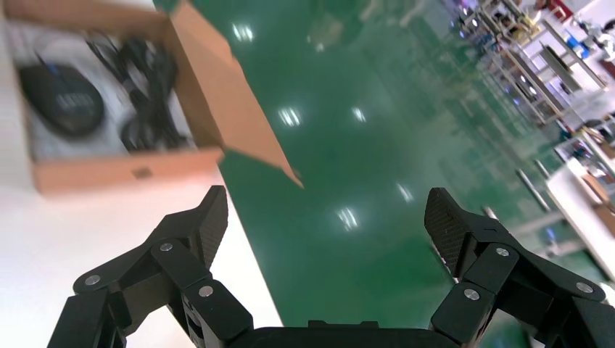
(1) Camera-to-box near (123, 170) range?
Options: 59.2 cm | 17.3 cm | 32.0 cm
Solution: 32.0 cm
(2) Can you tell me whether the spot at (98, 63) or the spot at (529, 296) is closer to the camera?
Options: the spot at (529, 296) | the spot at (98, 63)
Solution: the spot at (529, 296)
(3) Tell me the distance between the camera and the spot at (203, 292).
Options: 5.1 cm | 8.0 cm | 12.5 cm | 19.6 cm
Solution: 8.0 cm
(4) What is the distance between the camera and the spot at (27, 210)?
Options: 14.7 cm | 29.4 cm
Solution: 29.4 cm
